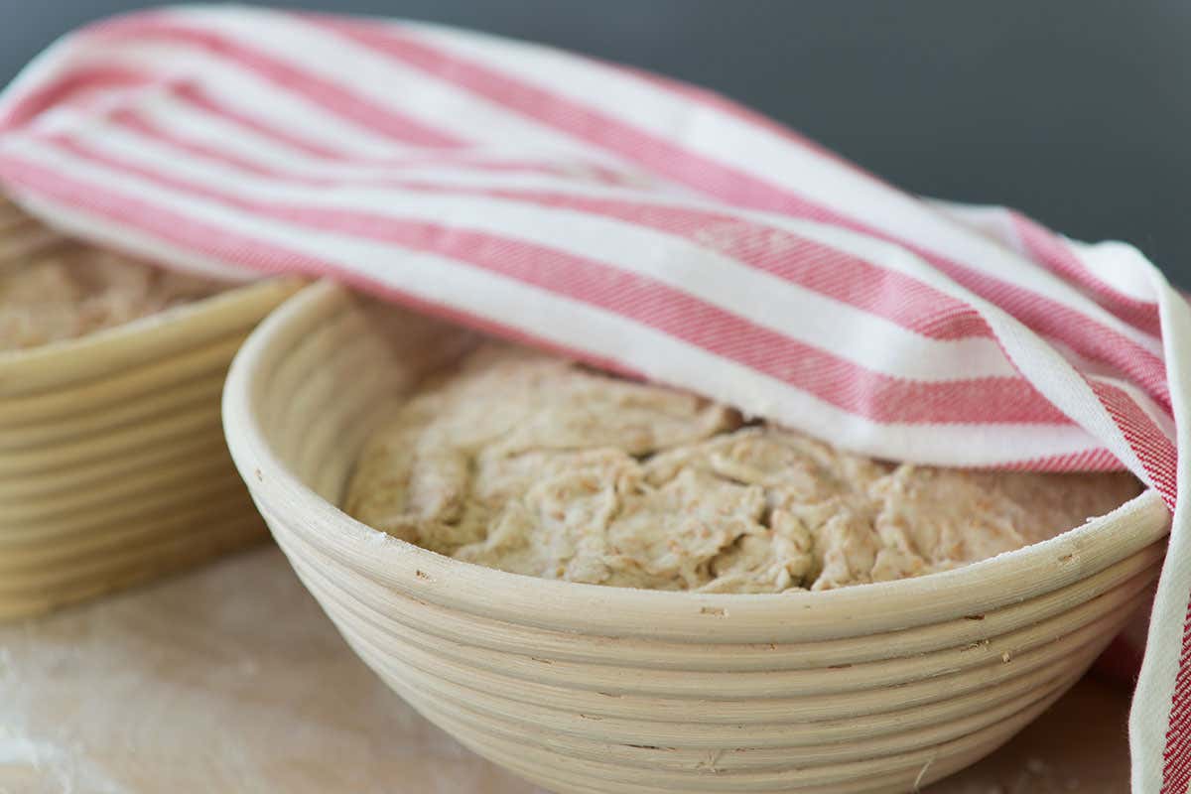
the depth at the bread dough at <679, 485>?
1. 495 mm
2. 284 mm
1
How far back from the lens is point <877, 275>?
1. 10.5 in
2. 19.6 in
2
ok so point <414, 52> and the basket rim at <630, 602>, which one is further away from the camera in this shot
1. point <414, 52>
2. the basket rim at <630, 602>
1
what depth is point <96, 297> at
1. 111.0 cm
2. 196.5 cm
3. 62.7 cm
3
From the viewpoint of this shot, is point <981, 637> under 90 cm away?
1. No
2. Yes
2
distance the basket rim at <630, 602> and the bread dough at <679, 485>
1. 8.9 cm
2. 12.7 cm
1
